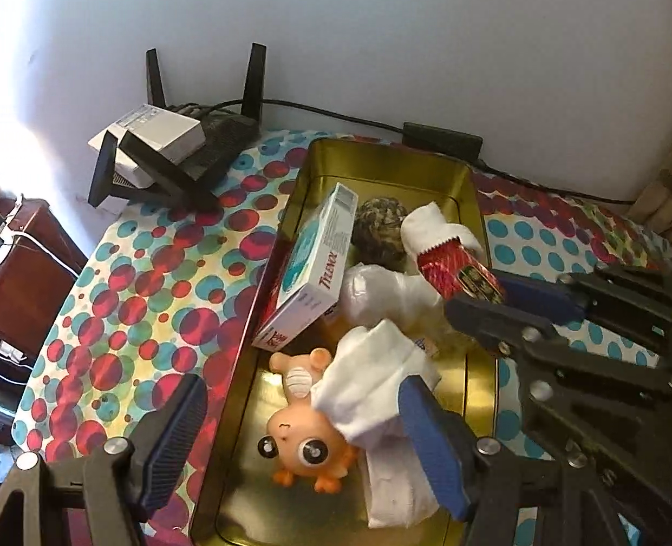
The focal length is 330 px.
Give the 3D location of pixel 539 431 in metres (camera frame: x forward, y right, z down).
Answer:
(0.080, 0.064, 0.047)

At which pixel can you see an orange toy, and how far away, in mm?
(302, 440), 155 mm

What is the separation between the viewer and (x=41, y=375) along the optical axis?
198 mm

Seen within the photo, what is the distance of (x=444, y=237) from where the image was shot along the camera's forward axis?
7.85 inches

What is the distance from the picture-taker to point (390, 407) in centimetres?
13.9

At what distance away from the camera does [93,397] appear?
19.8 cm

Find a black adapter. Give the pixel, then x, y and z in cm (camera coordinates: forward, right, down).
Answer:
(443,139), at (36.8, 13.3, -16.2)

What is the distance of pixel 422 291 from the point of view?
19.7cm

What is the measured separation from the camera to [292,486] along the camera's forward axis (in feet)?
0.59

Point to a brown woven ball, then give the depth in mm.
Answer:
(380, 231), 236 mm

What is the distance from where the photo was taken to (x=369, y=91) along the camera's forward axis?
1.130 ft

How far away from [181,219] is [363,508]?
29.7 centimetres

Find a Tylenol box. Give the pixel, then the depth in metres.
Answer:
(315, 267), 0.167 metres

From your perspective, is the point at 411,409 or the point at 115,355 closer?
the point at 411,409

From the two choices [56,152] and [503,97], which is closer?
[503,97]

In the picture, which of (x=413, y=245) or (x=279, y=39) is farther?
(x=279, y=39)

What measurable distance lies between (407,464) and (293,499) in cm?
8.1

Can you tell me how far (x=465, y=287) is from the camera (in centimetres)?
14.6

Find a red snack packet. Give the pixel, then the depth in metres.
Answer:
(456,275), 0.148 metres

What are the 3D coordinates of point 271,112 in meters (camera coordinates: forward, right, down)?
(0.381, -0.077, -0.205)

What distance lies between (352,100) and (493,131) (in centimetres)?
17.5

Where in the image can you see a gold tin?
(475, 386)

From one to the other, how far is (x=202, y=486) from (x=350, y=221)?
0.18 meters
